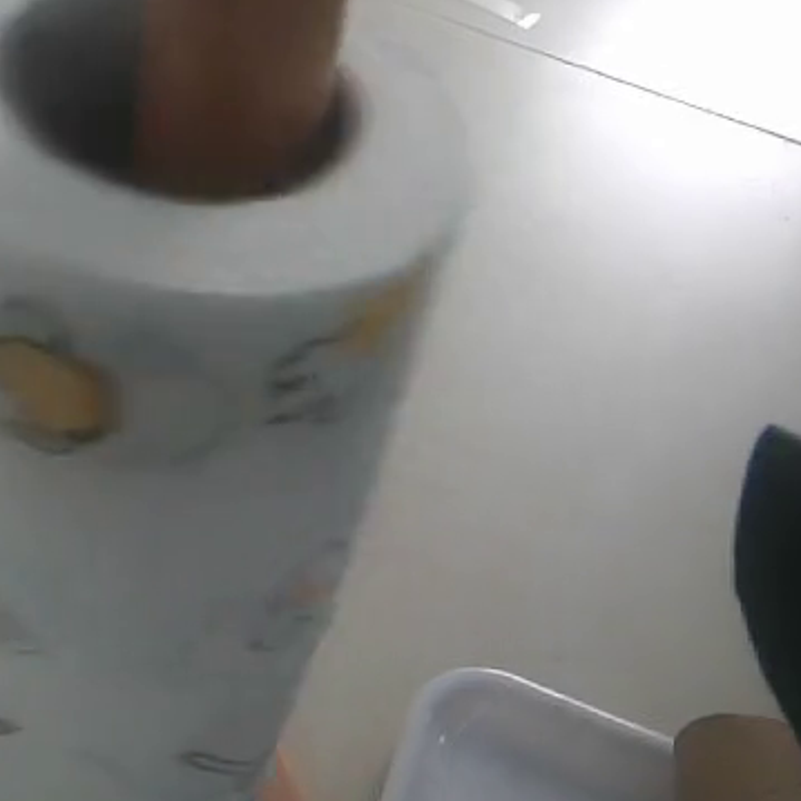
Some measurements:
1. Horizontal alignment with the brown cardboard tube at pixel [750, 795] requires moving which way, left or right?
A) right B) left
A) right
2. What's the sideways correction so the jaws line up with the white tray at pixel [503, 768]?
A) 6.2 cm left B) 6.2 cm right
B) 6.2 cm right
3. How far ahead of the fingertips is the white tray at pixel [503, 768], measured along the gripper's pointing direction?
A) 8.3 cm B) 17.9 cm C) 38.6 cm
B) 17.9 cm
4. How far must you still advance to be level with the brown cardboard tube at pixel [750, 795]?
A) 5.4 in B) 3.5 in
A) 5.4 in
